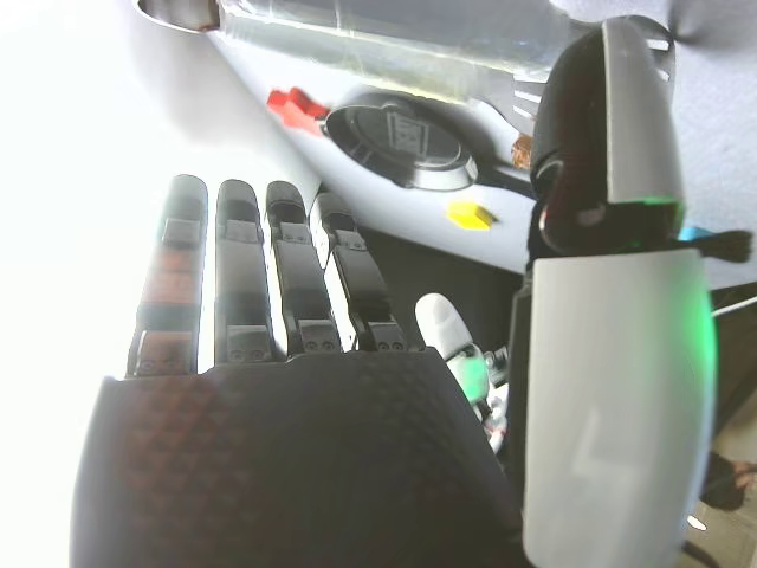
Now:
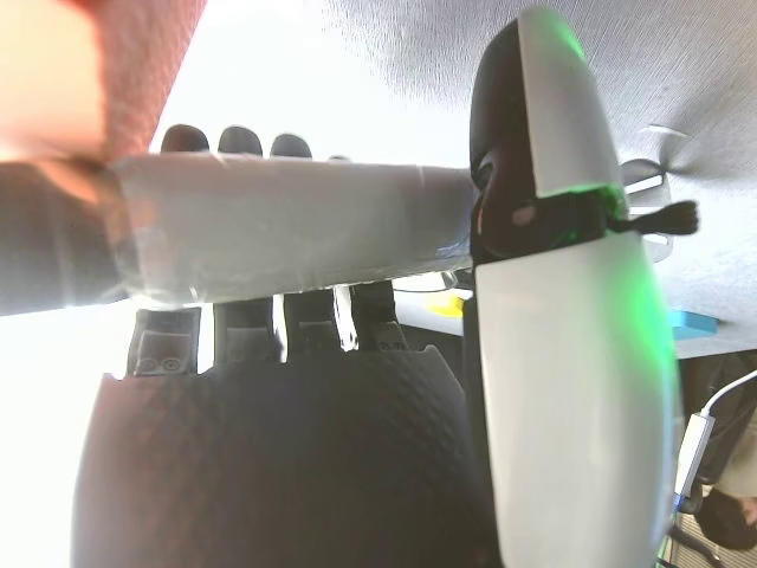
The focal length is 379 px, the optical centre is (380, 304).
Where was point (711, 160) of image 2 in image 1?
[715, 25]
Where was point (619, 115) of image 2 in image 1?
out of view
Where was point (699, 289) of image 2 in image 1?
[707, 196]
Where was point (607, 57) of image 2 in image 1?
out of view
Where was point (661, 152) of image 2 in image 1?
[670, 15]
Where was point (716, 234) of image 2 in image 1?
[722, 122]
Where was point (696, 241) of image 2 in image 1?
[703, 131]
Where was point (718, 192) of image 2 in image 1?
[722, 67]
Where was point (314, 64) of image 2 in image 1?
out of view
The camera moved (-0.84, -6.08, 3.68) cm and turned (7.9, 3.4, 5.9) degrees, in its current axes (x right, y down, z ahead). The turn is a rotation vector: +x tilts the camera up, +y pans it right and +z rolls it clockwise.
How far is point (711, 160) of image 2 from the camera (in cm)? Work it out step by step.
Same point in image 1: (715, 25)
Lens distortion: too large to triangulate
Estimated depth ≈ 15.7 cm
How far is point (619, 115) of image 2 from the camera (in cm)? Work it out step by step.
Same point in image 1: out of view, so can't triangulate
Estimated depth ≈ 14.7 cm
